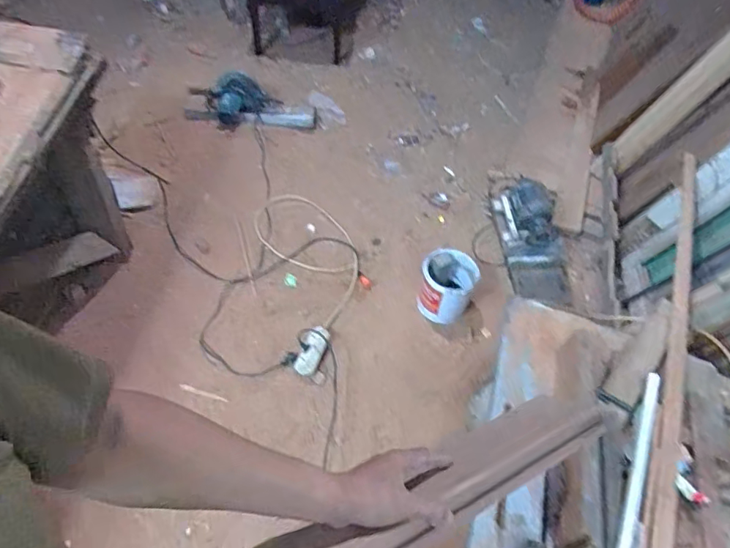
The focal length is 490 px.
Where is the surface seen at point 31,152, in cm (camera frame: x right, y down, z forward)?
(-77.2, -28.1, 114.1)

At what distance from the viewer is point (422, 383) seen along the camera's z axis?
60.29 inches

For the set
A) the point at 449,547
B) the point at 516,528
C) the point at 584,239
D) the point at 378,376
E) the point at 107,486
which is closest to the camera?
the point at 107,486

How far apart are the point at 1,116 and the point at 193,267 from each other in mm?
717

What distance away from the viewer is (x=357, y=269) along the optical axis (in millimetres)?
1860

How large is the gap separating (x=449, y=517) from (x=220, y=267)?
1413 millimetres

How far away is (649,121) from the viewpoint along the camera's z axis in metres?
2.082

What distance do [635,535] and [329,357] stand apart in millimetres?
930

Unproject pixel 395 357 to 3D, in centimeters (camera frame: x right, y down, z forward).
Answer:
(9.7, 26.8, 159.8)

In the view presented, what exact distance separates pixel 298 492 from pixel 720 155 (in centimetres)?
182.7

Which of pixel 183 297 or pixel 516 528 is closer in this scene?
pixel 516 528

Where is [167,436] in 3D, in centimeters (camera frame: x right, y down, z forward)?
(-18.0, 14.7, 45.0)

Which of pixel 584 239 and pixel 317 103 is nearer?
pixel 584 239

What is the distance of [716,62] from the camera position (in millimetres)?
1865

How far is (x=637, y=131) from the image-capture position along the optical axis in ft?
6.968

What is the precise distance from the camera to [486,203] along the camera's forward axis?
2205mm

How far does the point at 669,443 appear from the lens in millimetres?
988

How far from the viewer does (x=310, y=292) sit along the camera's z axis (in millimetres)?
1753

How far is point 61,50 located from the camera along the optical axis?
1351mm

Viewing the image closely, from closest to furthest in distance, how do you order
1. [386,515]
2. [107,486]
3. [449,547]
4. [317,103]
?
[107,486] < [386,515] < [449,547] < [317,103]

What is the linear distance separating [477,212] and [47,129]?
5.055 feet

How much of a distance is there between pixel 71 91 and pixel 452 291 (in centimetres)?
125.8

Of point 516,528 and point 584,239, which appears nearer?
point 516,528
